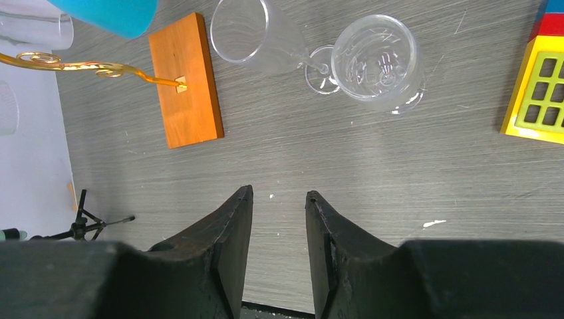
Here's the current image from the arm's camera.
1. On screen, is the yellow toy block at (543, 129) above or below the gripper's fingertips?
above
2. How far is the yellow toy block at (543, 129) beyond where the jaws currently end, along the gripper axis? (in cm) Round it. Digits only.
12
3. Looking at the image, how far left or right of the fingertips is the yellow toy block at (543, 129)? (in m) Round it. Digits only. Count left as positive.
-0.25
